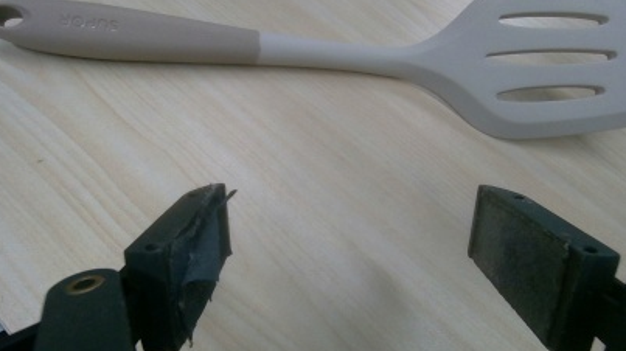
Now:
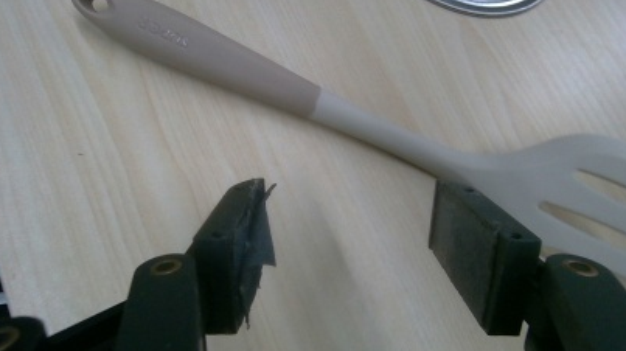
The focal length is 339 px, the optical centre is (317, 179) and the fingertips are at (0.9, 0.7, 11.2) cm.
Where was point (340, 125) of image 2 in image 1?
[288, 58]
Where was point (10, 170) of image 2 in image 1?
out of view
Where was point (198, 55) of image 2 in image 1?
[130, 35]
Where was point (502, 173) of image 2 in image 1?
[438, 48]
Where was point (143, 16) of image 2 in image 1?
[63, 14]
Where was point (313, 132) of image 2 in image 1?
[266, 76]
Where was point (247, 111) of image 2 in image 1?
[198, 77]
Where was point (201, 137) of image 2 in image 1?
[161, 110]
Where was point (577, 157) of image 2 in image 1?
[491, 11]
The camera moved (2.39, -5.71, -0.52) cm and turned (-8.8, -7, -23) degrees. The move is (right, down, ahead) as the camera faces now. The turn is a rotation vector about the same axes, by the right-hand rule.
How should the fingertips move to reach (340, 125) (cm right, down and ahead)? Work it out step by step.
Match in image 1: (288, 58)
Lens distortion: small
With the camera's turn undone = (288, 58) rotated by (8.8, 7, 23) degrees = (392, 2)
Parallax in y = 2 - 125 = -123 px
Pixels from centre = 2 - 179 = -177 px
Depth = (focal length · move down - pixels from centre · move ahead) / parallax = (339 · (-5.71) - (-177) · (-0.52)) / (-123) = (-1935.69 - 92.04) / (-123) = -2027.73 / (-123) = 16.5 cm
Right of the camera = (x - centre x) · depth / focal length = (340 - 317) · 16.5 / 339 = 1.1 cm
Down from the camera = (y - centre y) · depth / focal length = (125 - 179) · 16.5 / 339 = -2.6 cm
From the fingertips = (right, down, depth) - fingertips = (1.1, -2.6, 16.5) - (0.9, 0.7, 11.2) = (0.2, -3.3, 5.3) cm
Between the fingers? no
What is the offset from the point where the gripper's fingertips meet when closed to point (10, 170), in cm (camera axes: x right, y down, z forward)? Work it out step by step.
Match in image 1: out of view, so can't triangulate
Depth ≈ 14.1 cm
Right of the camera = (x - centre x) · depth / focal length = (10 - 317) · 14.1 / 339 = -12.8 cm
Down from the camera = (y - centre y) · depth / focal length = (170 - 179) · 14.1 / 339 = -0.4 cm
From the fingertips = (right, down, depth) - fingertips = (-12.8, -0.4, 14.1) - (0.9, 0.7, 11.2) = (-13.7, -1.1, 2.9) cm
Between the fingers? no
